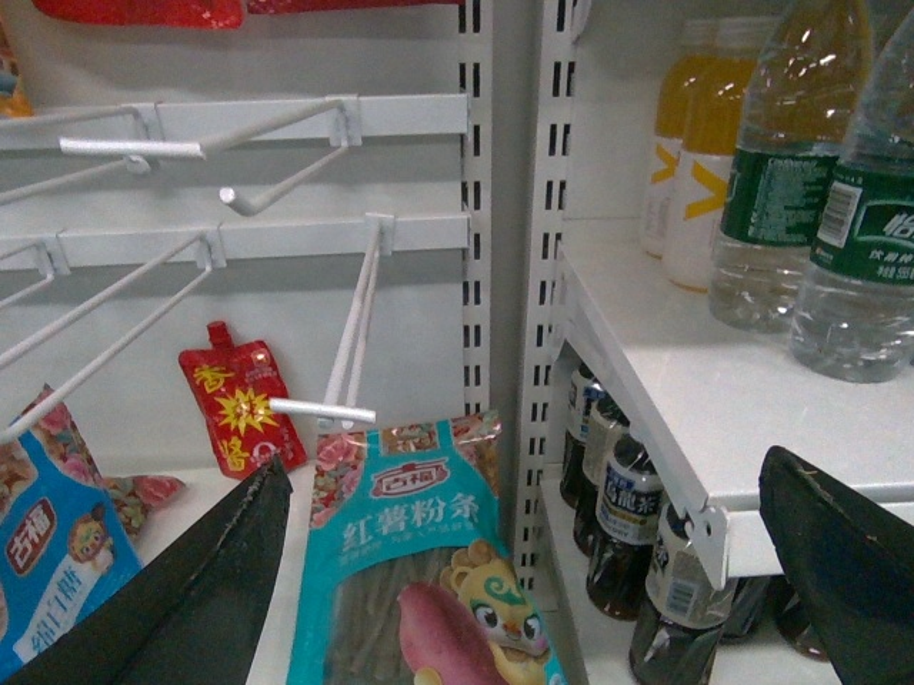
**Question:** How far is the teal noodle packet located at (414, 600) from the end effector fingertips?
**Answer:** 36.5 cm from the fingertips.

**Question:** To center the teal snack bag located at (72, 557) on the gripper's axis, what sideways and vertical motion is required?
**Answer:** To center the teal snack bag located at (72, 557) on the tool axis, the gripper moves 26.3 cm to the left and 22.6 cm down.

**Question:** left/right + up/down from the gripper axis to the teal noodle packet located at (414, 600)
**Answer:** Move 5.0 cm to the left and 30.2 cm down.

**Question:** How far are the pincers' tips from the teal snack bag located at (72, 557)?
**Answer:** My estimate: 38.8 cm.

